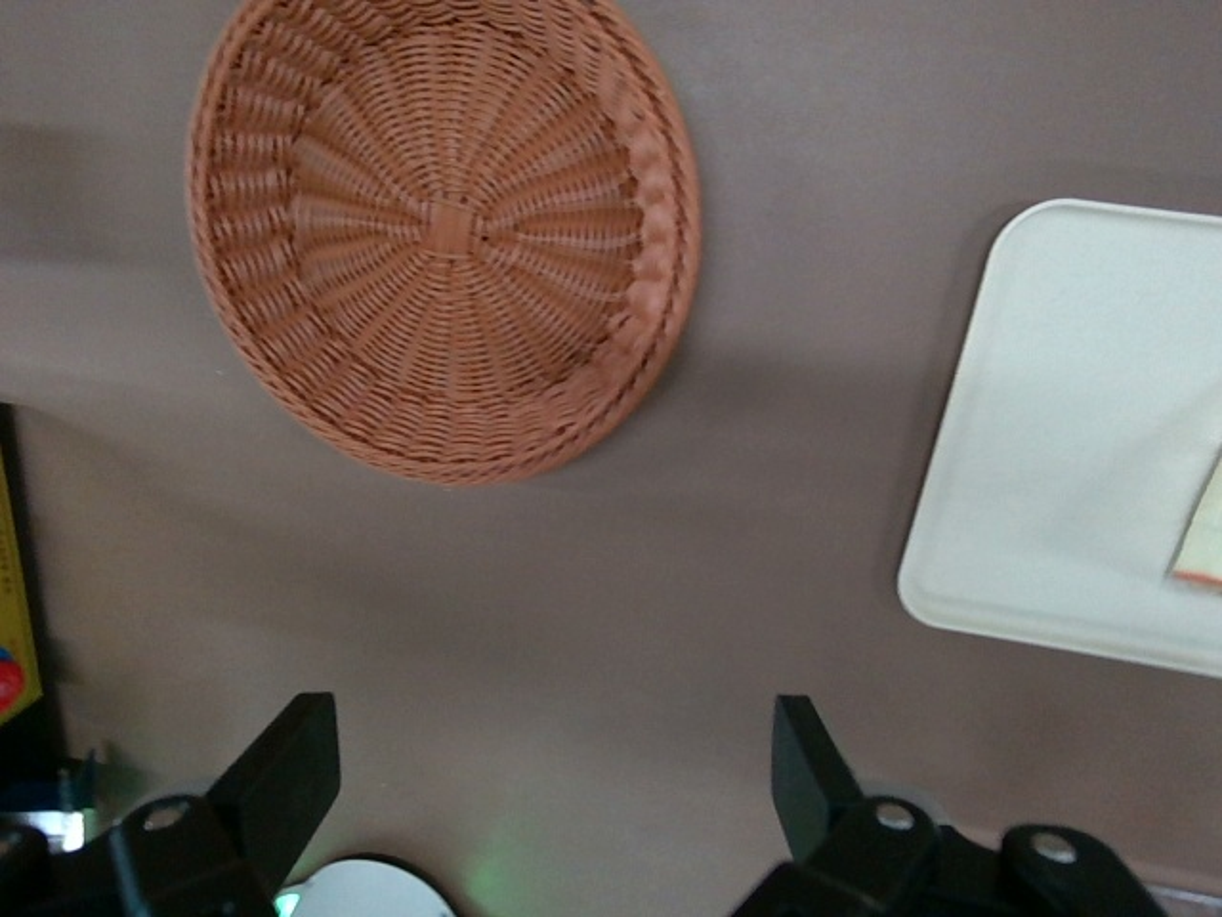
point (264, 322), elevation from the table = 3.8 cm
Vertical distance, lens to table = 45.8 cm
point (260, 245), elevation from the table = 2.8 cm
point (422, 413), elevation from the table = 2.1 cm
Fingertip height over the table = 32.4 cm
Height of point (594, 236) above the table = 1.5 cm
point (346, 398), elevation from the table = 3.3 cm
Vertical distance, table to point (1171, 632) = 0.0 cm
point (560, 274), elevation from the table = 1.6 cm
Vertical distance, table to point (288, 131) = 1.8 cm
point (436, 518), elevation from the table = 0.0 cm
